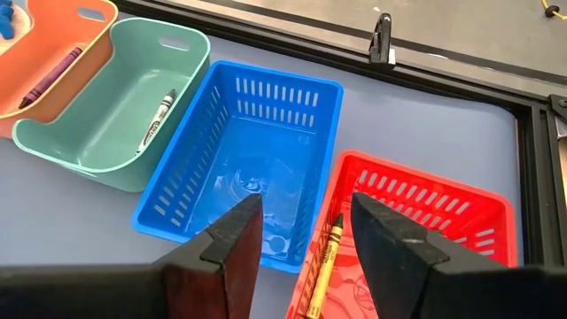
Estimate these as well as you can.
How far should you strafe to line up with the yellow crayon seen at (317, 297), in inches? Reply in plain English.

The side offset from the fingertips to the yellow crayon seen at (317, 297) works out to 0.5 in right.

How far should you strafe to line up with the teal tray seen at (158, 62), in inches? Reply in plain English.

The side offset from the fingertips to the teal tray seen at (158, 62) works out to 5.5 in left.

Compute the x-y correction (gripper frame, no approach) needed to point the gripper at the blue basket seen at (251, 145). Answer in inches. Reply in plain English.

To center the blue basket seen at (251, 145) on the tool axis, the gripper moves 1.6 in left and 1.1 in down.

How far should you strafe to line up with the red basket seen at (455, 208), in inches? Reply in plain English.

The side offset from the fingertips to the red basket seen at (455, 208) works out to 4.4 in right.

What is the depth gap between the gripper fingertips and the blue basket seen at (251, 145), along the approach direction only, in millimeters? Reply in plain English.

The forward offset of the blue basket seen at (251, 145) from the gripper's fingertips along the gripper's pointing direction is 159 mm.

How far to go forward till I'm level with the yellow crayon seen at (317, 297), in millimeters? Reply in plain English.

Projected onto the approach axis, the distance from the fingertips to the yellow crayon seen at (317, 297) comes to 55 mm.

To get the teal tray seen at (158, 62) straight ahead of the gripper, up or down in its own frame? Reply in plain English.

For pointing at the teal tray seen at (158, 62), the required vertical shift in gripper coordinates is up.

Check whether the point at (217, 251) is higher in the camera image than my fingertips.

No.

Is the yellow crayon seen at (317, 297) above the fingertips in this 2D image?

No.

